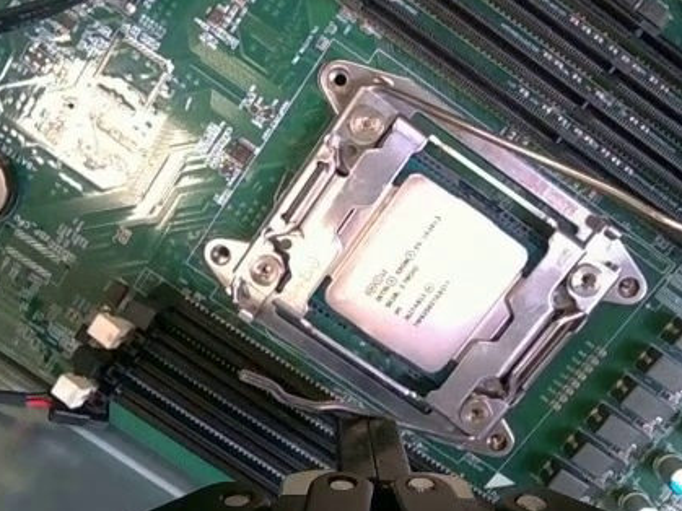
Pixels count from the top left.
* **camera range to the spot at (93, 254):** 6.9 inches
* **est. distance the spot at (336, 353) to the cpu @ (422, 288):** 1.2 inches
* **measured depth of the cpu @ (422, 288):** 6.5 inches
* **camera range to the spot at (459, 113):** 6.4 inches
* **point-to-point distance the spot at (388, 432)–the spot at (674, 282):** 3.5 inches
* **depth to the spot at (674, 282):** 6.8 inches
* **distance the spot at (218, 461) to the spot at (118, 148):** 3.6 inches
